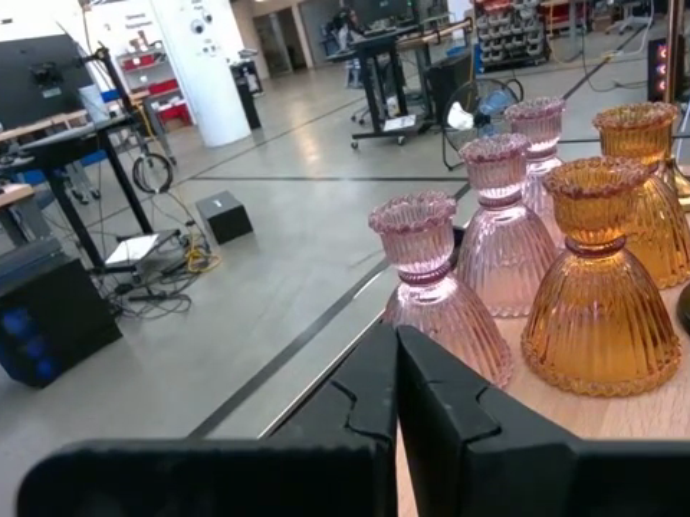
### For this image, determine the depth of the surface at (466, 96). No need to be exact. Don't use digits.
three hundred twenty-five centimetres

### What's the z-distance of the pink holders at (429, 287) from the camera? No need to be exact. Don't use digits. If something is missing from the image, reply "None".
twenty-one centimetres

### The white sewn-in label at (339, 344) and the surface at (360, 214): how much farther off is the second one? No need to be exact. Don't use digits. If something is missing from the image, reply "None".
None

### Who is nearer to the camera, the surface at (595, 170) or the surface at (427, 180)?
the surface at (595, 170)

